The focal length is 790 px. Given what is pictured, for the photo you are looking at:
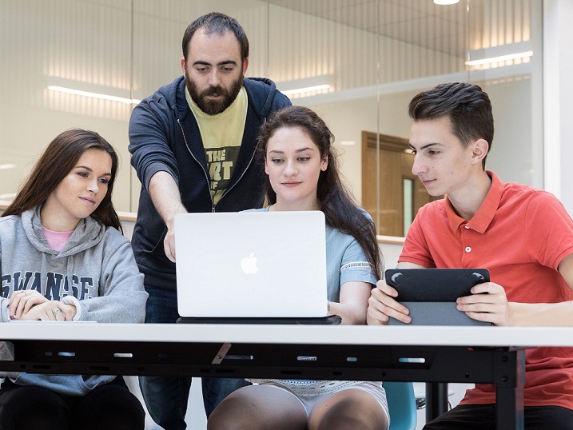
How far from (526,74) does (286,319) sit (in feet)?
15.2

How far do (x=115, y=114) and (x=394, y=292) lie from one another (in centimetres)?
275

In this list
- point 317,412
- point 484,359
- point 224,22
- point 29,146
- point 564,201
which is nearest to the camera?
point 484,359

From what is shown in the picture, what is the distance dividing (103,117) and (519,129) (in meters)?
3.07

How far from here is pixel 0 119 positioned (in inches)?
138

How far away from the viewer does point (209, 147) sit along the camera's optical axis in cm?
246

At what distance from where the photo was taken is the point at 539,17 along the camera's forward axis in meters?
5.62

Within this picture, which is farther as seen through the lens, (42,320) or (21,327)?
(42,320)

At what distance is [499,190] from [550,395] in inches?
19.7

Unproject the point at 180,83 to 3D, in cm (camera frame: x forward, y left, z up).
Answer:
(254, 34, 42)

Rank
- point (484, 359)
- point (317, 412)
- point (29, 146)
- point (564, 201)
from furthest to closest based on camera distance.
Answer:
point (564, 201) > point (29, 146) > point (317, 412) > point (484, 359)

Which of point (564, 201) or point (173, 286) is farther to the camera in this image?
point (564, 201)

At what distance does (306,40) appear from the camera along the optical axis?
5.18 metres

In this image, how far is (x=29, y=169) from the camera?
3548 millimetres

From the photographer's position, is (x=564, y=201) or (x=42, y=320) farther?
(x=564, y=201)

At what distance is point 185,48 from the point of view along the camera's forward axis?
2406 millimetres

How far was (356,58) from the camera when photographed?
537 centimetres

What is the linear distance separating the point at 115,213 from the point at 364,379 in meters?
1.24

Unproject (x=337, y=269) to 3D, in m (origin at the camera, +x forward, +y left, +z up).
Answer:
(2.06, -0.13, -0.14)

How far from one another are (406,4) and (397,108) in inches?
29.9

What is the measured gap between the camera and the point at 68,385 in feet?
6.44

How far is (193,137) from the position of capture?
245cm

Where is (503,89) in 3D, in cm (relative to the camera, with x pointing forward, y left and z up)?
(561, -154, 89)
